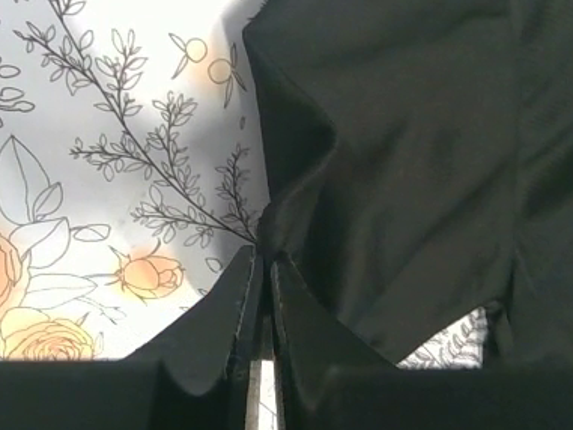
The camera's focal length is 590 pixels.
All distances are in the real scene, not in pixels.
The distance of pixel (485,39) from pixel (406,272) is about 3 inches.
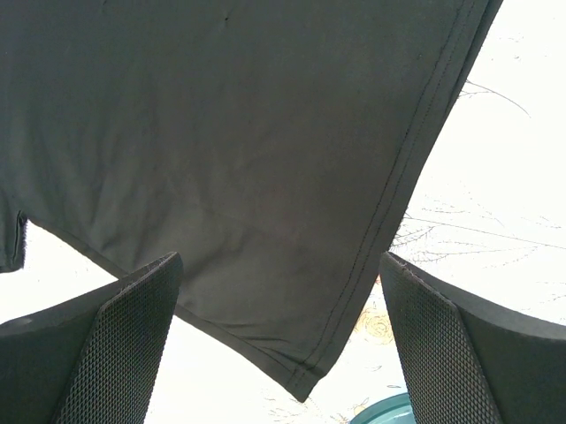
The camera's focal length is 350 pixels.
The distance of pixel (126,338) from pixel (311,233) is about 7 inches.
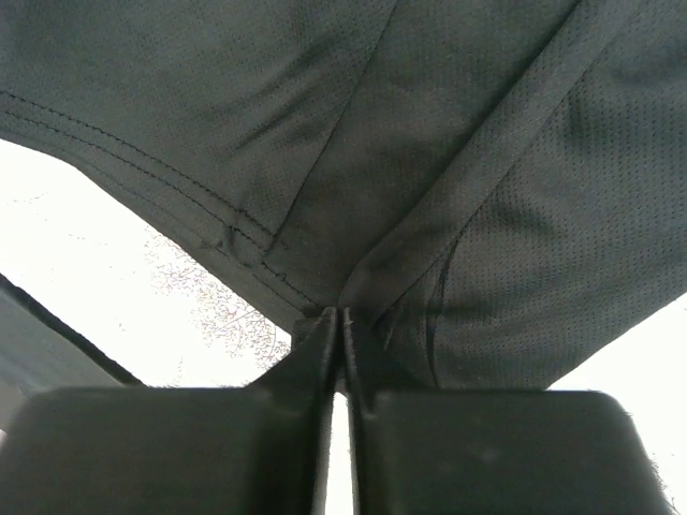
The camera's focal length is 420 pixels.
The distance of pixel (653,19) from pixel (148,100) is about 6 inches.
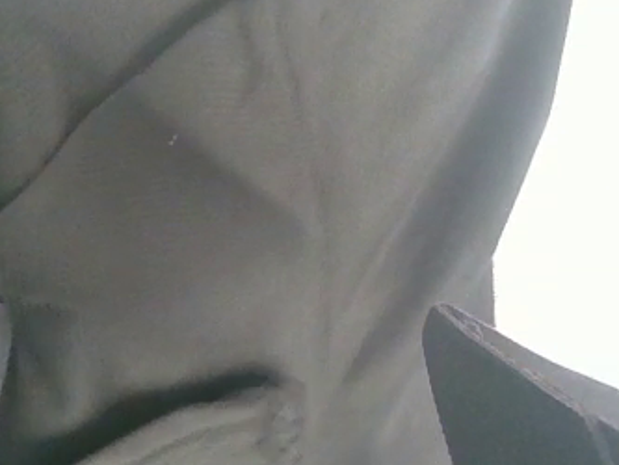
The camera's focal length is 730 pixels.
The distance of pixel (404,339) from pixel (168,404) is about 3 inches.
